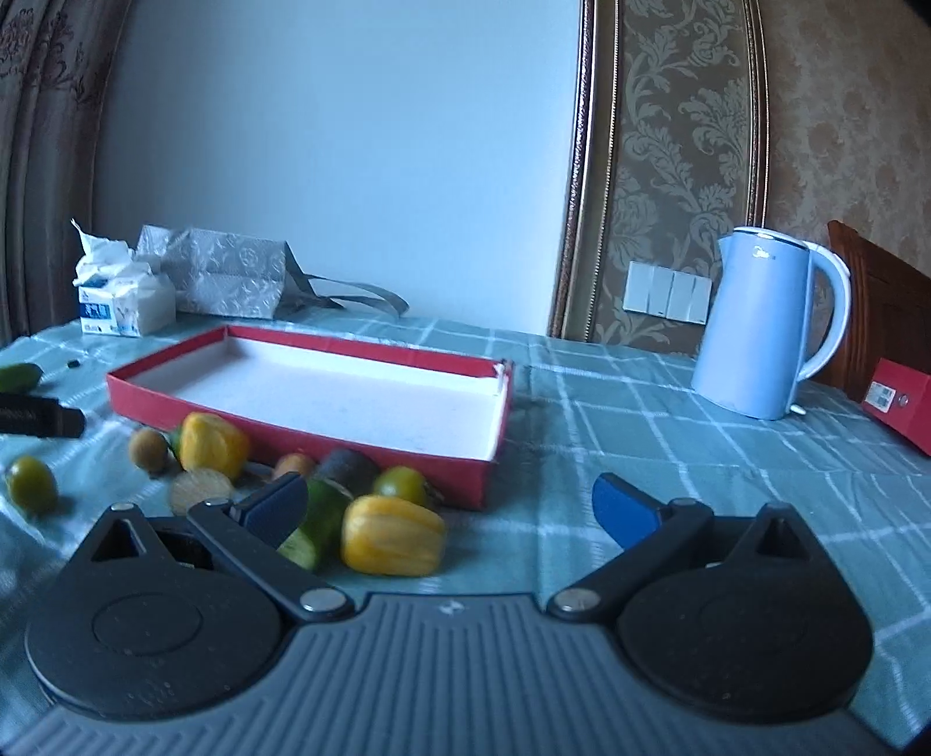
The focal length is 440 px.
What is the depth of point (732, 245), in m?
0.458
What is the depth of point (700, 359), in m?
0.512
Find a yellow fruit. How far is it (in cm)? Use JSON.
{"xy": [389, 537], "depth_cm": 18.5}
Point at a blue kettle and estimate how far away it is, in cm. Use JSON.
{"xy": [751, 366], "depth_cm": 43.5}
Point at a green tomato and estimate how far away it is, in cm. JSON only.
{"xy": [405, 484], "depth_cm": 21.6}
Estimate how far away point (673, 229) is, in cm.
67.9
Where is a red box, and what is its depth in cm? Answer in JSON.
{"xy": [425, 410], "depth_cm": 36.8}
